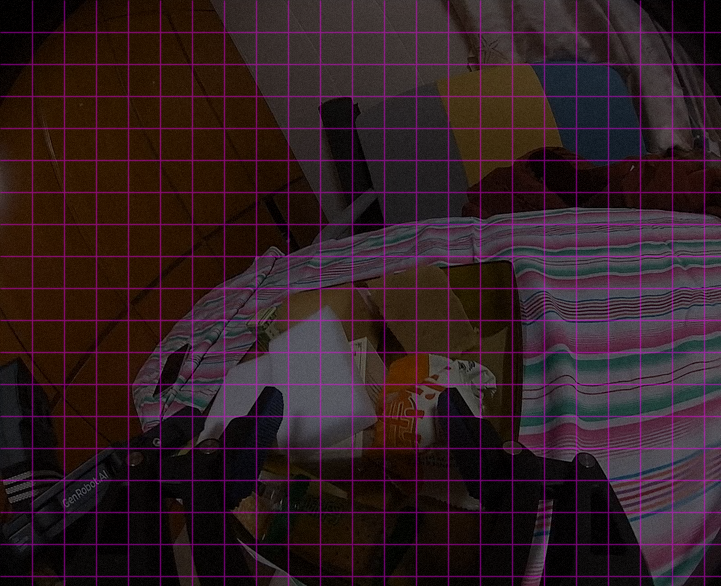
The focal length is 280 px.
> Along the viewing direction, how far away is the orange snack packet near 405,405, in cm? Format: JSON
{"value_cm": 14.4}
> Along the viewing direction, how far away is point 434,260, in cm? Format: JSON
{"value_cm": 36.8}
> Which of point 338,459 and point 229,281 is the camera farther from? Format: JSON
{"value": "point 229,281"}
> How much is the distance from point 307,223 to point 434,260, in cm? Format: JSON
{"value_cm": 117.4}
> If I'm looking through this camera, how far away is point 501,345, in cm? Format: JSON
{"value_cm": 21.8}
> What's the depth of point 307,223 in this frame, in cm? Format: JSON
{"value_cm": 139.9}
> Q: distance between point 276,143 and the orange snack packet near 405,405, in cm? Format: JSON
{"value_cm": 151.4}
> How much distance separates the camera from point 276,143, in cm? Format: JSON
{"value_cm": 121.7}
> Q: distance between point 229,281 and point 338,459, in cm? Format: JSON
{"value_cm": 80.2}
